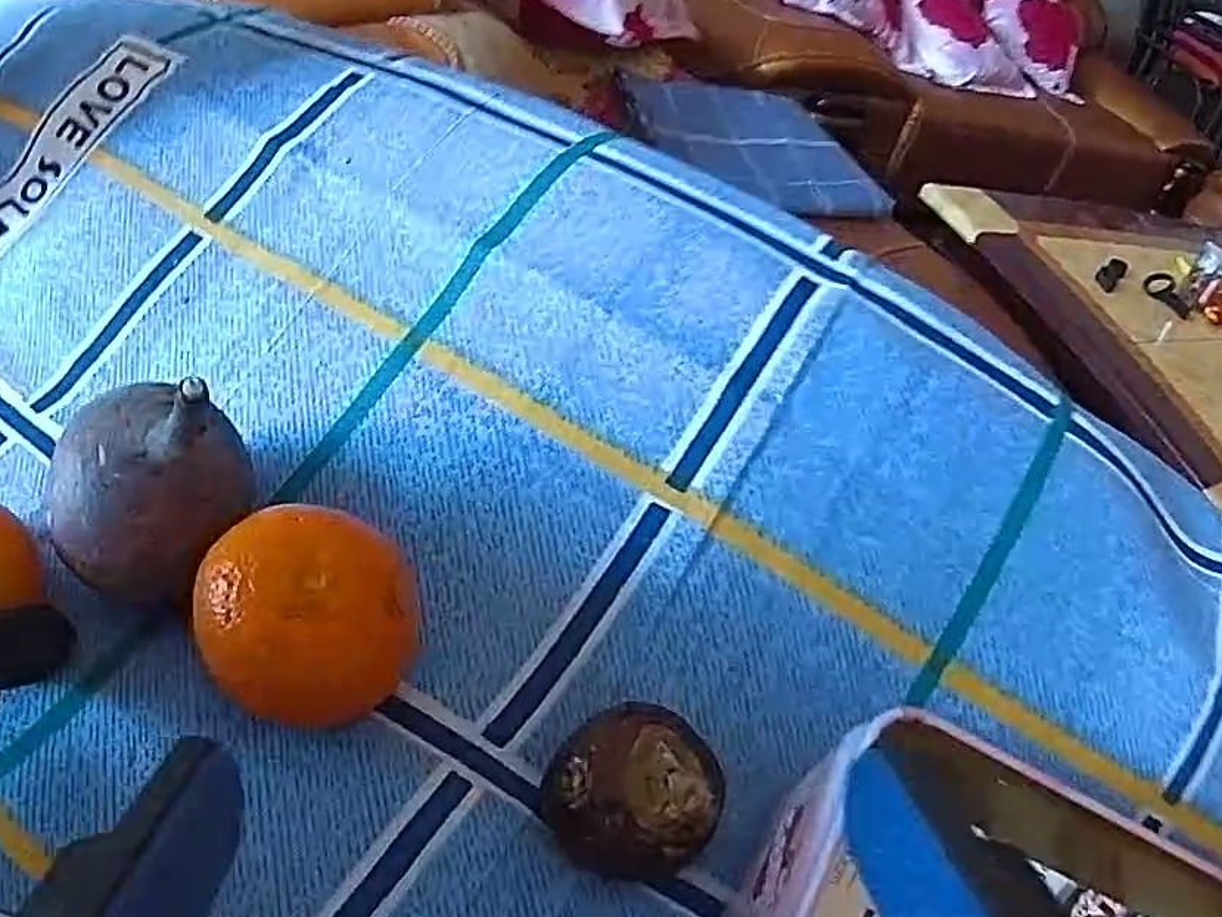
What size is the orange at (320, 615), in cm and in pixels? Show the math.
Physical size ≈ 4.6 cm
Edges: (192, 615), (416, 615)
Apparent size = 416 - 192 = 224 px
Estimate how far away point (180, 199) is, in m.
0.252
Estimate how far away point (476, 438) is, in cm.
22.7
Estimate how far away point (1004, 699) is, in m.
0.199
